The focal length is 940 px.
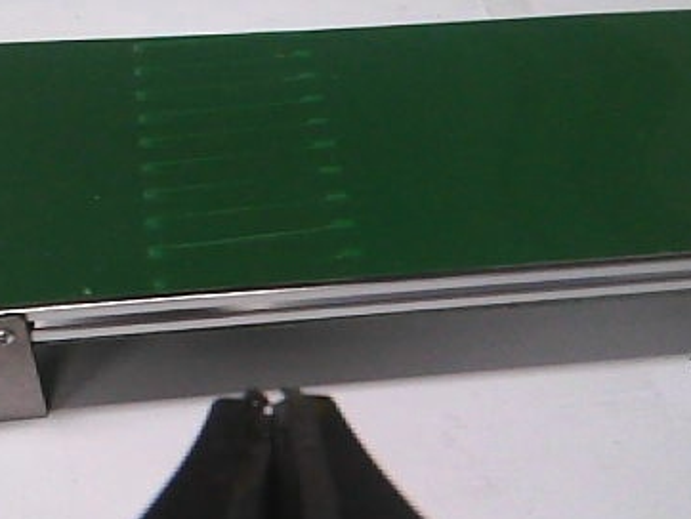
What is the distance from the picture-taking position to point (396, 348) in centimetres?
41.9

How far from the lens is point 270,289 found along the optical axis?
0.342 metres

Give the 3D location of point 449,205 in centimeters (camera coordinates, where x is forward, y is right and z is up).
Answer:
(37.8, 4.1, 2.2)

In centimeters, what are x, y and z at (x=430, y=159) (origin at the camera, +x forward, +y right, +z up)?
(39.4, 3.5, 4.2)

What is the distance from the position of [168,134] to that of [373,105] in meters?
0.090

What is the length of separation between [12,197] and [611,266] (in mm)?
232

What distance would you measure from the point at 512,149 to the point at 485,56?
6.2 cm

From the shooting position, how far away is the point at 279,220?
0.364 m

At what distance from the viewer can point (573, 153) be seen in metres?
0.406

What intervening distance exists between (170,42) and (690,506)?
29.3 cm

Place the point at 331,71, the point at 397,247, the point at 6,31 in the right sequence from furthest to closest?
1. the point at 6,31
2. the point at 331,71
3. the point at 397,247

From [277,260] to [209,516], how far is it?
0.880ft

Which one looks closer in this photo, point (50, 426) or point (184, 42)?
point (50, 426)

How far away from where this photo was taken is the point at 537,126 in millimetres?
414

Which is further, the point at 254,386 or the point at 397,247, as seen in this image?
the point at 254,386

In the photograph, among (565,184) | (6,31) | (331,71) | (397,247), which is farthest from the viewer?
(6,31)

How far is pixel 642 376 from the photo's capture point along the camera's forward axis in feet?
1.389

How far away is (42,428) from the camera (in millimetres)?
373

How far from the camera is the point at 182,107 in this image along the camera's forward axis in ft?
1.310

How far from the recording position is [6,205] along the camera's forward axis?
1.160 feet

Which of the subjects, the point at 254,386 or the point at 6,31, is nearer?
the point at 254,386

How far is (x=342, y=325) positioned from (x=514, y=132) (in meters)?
0.112

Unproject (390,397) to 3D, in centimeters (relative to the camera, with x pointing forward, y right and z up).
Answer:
(40.2, 1.9, -5.9)
